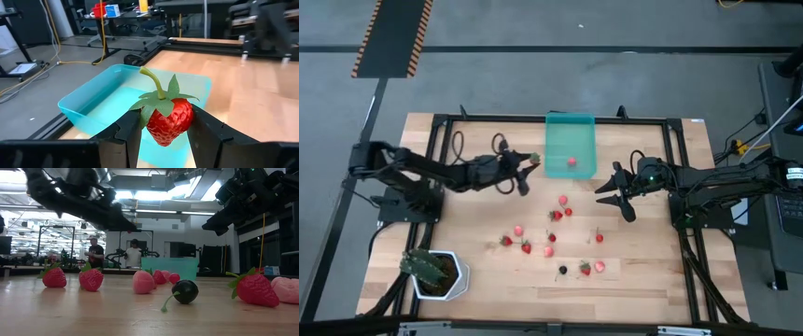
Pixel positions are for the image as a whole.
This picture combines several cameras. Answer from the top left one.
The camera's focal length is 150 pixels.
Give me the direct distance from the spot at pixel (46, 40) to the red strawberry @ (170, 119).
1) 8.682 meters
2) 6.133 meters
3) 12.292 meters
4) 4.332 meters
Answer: 4
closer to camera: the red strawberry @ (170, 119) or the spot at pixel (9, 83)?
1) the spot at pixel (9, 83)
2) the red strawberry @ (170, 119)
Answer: 2
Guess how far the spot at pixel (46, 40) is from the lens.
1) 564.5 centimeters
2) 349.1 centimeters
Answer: 2
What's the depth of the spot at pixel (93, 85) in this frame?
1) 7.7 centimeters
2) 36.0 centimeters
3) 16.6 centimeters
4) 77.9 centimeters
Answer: 2
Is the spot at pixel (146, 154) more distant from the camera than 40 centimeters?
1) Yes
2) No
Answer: 2
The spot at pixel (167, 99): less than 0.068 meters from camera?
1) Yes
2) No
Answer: 2
